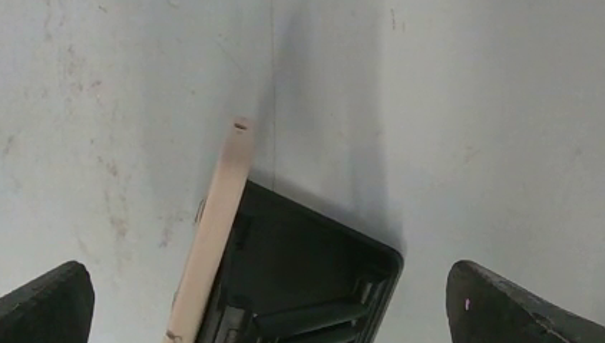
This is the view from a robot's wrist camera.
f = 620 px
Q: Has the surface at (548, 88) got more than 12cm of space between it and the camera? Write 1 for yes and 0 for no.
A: 1
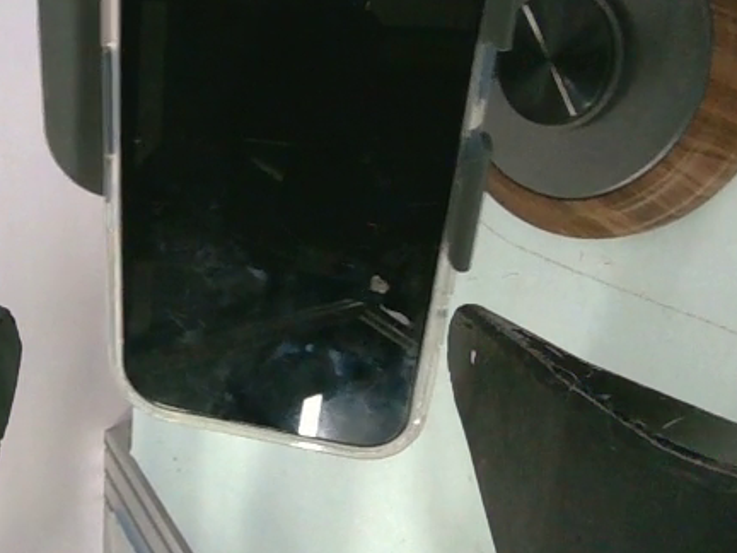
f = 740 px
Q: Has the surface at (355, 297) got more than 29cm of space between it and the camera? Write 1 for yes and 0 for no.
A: 0
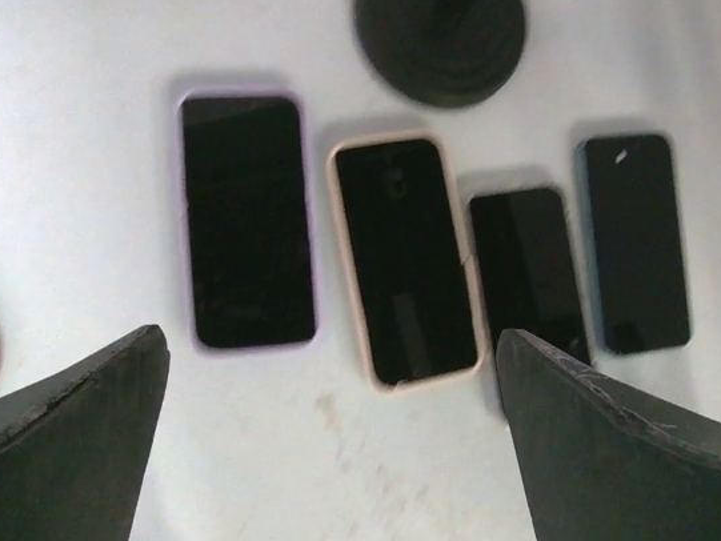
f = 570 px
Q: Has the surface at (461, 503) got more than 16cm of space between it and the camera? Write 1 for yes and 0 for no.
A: 1
